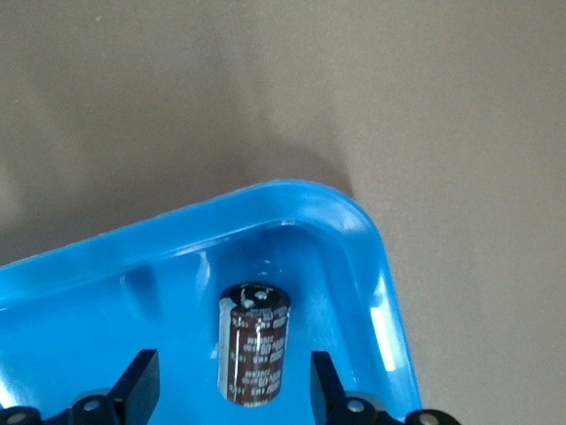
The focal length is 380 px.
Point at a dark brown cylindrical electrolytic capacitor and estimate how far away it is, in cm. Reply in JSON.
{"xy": [255, 343], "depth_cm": 15.2}
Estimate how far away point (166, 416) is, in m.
0.199
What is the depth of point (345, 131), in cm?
15.1
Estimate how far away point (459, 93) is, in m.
0.144
